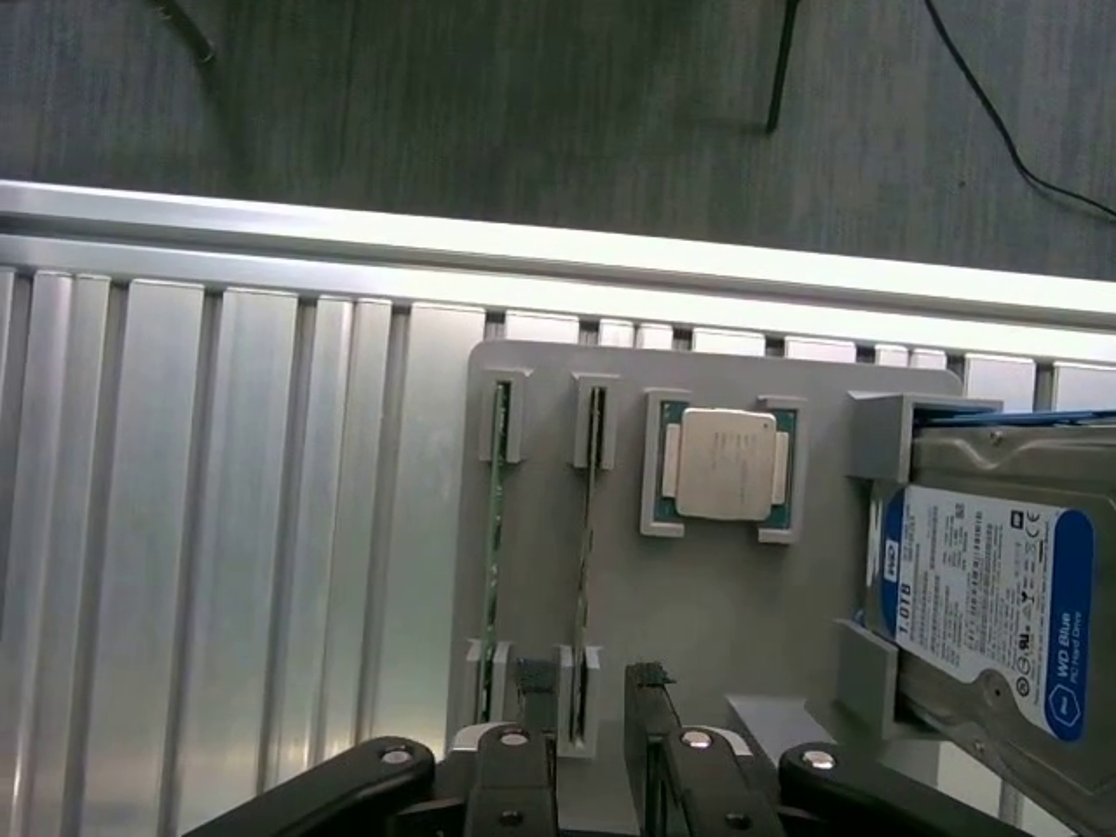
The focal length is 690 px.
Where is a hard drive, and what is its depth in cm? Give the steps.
Location: (989, 550)
Endpoints: (990, 426), (990, 768)
Span in pixels = 768 - 426 = 342 px
Real span ~ 10.1 cm
Depth = focal length * real span / span in pixels = 690 * 10.1 / 342 = 20.4 cm
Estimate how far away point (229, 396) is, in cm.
28.6
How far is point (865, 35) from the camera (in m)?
1.168
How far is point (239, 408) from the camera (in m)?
0.286
